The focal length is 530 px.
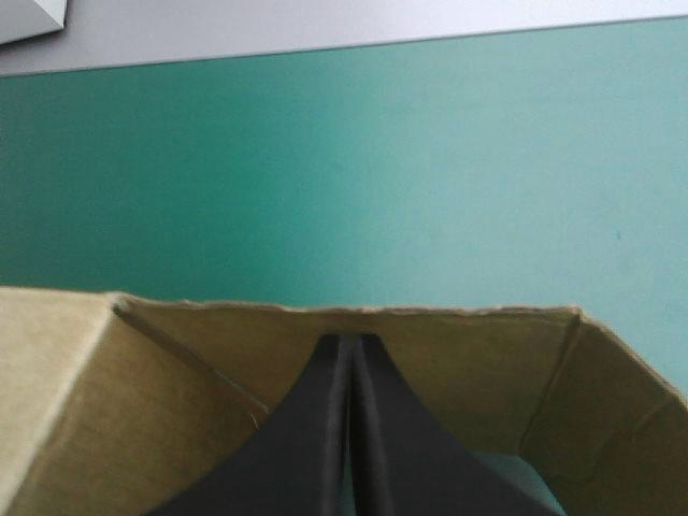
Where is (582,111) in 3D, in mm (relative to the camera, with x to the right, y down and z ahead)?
(137, -70, 307)

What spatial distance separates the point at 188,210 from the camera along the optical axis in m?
0.342

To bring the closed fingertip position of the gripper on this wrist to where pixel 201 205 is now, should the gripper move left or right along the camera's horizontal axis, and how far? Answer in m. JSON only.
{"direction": "left", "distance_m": 0.092}

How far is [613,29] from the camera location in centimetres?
32.1

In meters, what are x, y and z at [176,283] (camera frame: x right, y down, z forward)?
(-0.101, 0.031, 0.326)

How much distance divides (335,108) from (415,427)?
0.286 m

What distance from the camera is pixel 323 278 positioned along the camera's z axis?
307 mm

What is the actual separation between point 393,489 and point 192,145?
32.6 cm

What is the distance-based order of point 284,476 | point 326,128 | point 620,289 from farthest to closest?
1. point 326,128
2. point 620,289
3. point 284,476

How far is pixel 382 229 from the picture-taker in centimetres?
30.9

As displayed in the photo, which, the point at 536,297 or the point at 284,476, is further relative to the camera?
the point at 536,297

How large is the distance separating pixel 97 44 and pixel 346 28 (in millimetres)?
193

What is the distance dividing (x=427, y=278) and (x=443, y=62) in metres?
0.142

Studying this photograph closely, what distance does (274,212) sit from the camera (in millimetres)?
328

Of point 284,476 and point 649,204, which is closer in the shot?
point 284,476

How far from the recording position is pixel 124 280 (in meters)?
0.334

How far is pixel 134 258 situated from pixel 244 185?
3.27 inches

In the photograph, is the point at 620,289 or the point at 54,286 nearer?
the point at 620,289

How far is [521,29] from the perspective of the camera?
33.4 cm

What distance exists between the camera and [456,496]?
6.3cm

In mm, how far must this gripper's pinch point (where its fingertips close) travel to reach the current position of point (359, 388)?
26

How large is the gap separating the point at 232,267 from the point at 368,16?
0.627 feet

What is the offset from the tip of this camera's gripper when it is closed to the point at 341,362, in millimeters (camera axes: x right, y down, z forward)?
(-2, -7, -20)

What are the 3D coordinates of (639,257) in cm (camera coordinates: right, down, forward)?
(15.2, 1.3, 27.4)

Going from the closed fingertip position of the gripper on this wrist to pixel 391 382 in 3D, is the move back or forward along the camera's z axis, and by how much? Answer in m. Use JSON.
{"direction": "back", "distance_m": 0.027}

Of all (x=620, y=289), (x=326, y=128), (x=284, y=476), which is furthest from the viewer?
(x=326, y=128)

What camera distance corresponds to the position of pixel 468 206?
11.92 inches
